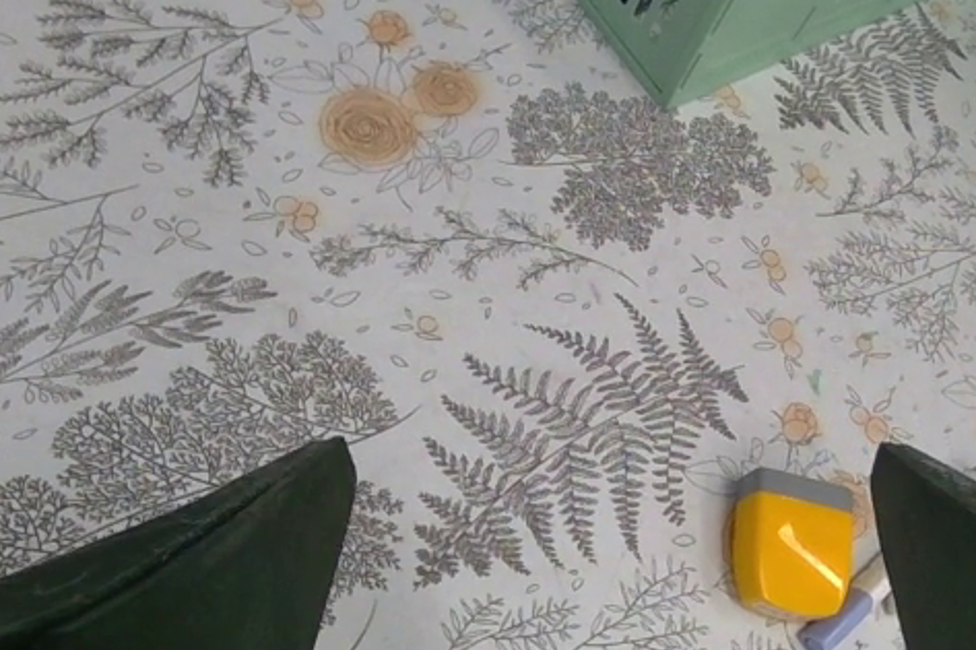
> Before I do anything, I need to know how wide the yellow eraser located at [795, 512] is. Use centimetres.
4.6 centimetres
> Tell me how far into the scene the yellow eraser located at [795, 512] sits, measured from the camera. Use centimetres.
33.6 centimetres
